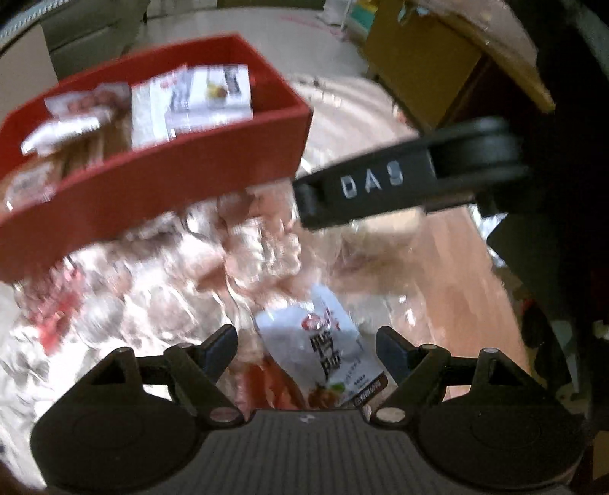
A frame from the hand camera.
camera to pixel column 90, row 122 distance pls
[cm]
Somewhere near 14.1cm.

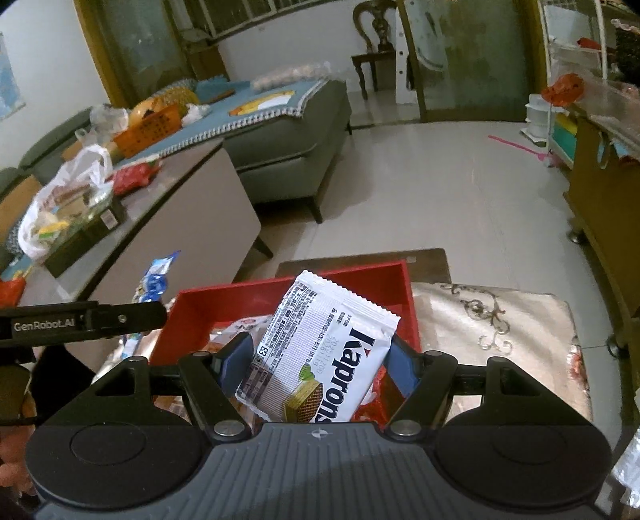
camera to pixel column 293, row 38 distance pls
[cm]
Somewhere near 227.3cm.

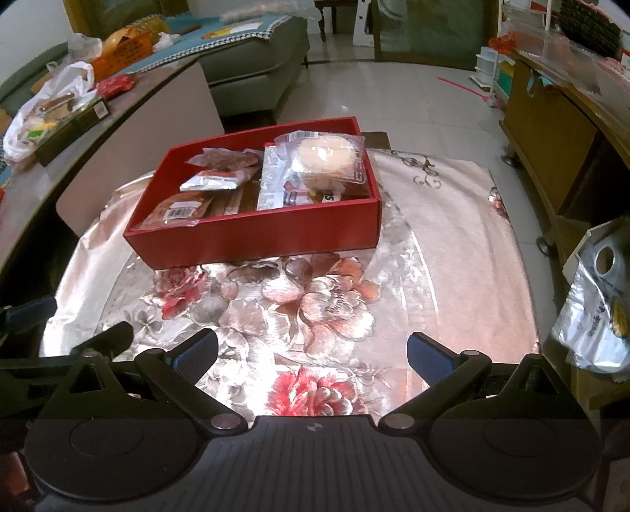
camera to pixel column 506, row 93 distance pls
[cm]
Somewhere near 81.0cm.

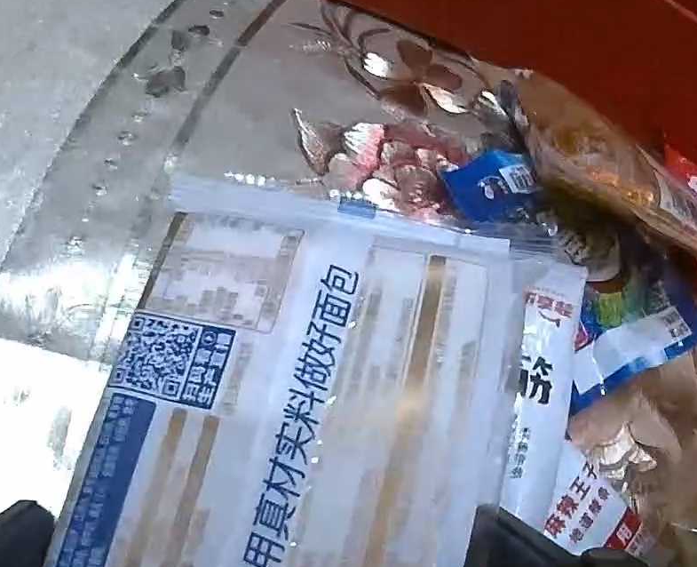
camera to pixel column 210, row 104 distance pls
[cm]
Somewhere near 21.1cm.

